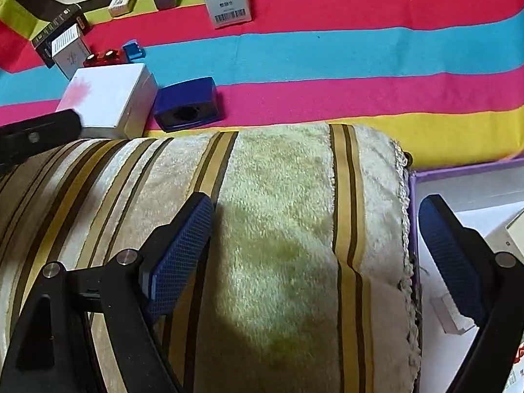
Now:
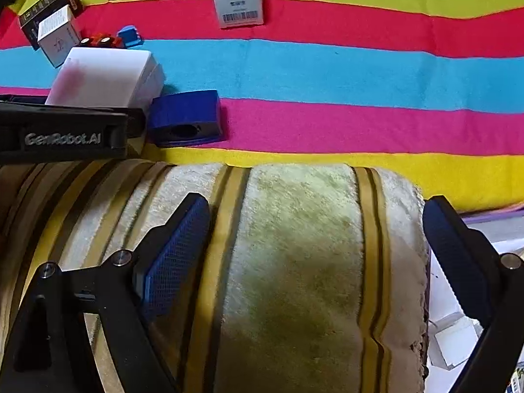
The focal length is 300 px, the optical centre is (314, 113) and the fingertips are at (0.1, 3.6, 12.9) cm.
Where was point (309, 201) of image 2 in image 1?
[286, 147]
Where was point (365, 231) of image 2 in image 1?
[337, 170]
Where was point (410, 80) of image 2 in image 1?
[389, 52]
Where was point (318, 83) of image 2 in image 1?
[303, 64]
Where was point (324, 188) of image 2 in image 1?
[300, 137]
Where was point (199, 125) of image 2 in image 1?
[198, 106]
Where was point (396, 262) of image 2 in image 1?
[369, 197]
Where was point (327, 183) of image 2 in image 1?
[304, 134]
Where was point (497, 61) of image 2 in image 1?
[474, 27]
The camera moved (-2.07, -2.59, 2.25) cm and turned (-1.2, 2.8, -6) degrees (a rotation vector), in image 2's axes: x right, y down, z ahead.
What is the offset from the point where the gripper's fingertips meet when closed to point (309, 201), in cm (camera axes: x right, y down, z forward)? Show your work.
In image 1: (286, 147)
Lens distortion: small
Without the rotation = (286, 147) rotated by (1.2, -2.8, 6) degrees = (268, 137)
Parallax in y = 137 - 201 = -64 px
Pixels from centre = 137 - 113 = 24 px
Depth = (focal length * move down - pixels from centre * move ahead) / parallax = (300 * (-2.59) - 24 * 2.25) / (-64) = (-777 - 54) / (-64) = -831 / (-64) = 13.0 cm
Right of the camera = (x - centre x) * depth / focal length = (309 - 314) * 13.0 / 300 = -0.2 cm
Down from the camera = (y - centre y) * depth / focal length = (201 - 113) * 13.0 / 300 = 3.8 cm
Offset = (right, down, depth) - fingertips = (-0.2, 3.8, 13.0) - (0.1, 3.6, 12.9) = (-0.3, 0.2, 0.1) cm
If I closed now, would that point be between the fingertips? yes
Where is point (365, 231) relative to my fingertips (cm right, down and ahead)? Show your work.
In image 1: (337, 170)
Lens distortion: too large to triangulate
Depth by eye ~ 12.1 cm
Right of the camera ~ 2.2 cm
Down from the camera ~ 5.1 cm
Offset = (right, down, depth) - fingertips = (2.2, 5.1, 12.1) - (0.1, 3.6, 12.9) = (2.1, 1.5, -0.8) cm
If I closed now, would that point be between the fingertips? maybe
